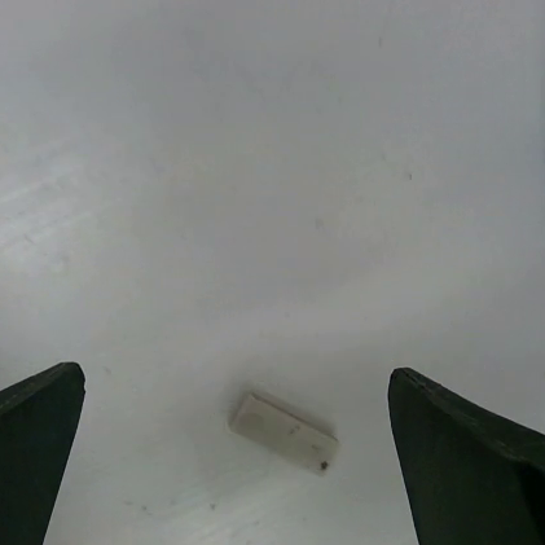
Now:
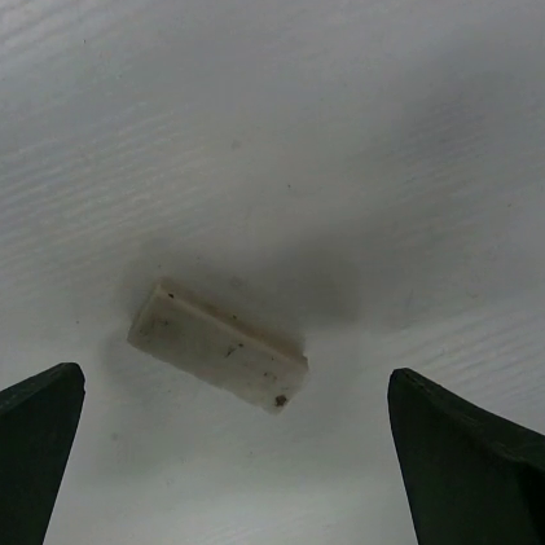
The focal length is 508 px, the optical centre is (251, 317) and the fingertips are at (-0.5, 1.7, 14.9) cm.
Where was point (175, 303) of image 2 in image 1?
[259, 403]
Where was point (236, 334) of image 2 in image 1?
[295, 421]
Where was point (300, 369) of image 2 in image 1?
[334, 443]
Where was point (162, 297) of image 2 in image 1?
[252, 399]
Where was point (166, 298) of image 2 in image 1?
[254, 400]
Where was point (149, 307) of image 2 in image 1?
[244, 406]
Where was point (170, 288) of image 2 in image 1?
[255, 395]
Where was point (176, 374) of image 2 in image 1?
[258, 450]
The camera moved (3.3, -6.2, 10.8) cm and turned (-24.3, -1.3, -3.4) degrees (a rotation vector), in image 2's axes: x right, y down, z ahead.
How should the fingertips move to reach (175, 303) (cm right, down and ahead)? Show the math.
In image 1: (259, 403)
Lens distortion: small
Corrected for the turn = (259, 403) rotated by (24.3, 1.3, 3.4) degrees = (272, 185)
Parallax in y = 185 - 303 = -118 px
Pixels from centre = 185 - 317 = -132 px
Depth = (focal length · move down - pixels from centre · move ahead) / parallax = (508 · (-6.2) - (-132) · 10.8) / (-118) = (-3149.6 - (-1425.6)) / (-118) = -1724 / (-118) = 14.6 cm
Right of the camera = (x - centre x) · depth / focal length = (175 - 251) · 14.6 / 508 = -2.2 cm
Down from the camera = (y - centre y) · depth / focal length = (303 - 317) · 14.6 / 508 = -0.4 cm
From the fingertips = (right, down, depth) - fingertips = (-2.2, -0.4, 14.6) - (-0.5, 1.7, 14.9) = (-1.7, -2.1, -0.3) cm
If I closed now, would that point be between the fingertips? maybe
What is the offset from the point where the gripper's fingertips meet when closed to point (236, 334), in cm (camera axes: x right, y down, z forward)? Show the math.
In image 1: (295, 421)
Lens distortion: small
Corrected for the turn = (295, 421) rotated by (24.3, 1.3, 3.4) degrees = (307, 205)
Parallax in y = 205 - 334 = -129 px
Pixels from centre = 205 - 317 = -112 px
Depth = (focal length · move down - pixels from centre · move ahead) / parallax = (508 · (-6.2) - (-112) · 10.8) / (-129) = (-3149.6 - (-1209.6)) / (-129) = -1940 / (-129) = 15.0 cm
Right of the camera = (x - centre x) · depth / focal length = (236 - 251) · 15.0 / 508 = -0.4 cm
Down from the camera = (y - centre y) · depth / focal length = (334 - 317) · 15.0 / 508 = 0.5 cm
From the fingertips = (right, down, depth) - fingertips = (-0.4, 0.5, 15.0) - (-0.5, 1.7, 14.9) = (0.1, -1.2, 0.1) cm
If I closed now, would that point be between the fingertips? maybe
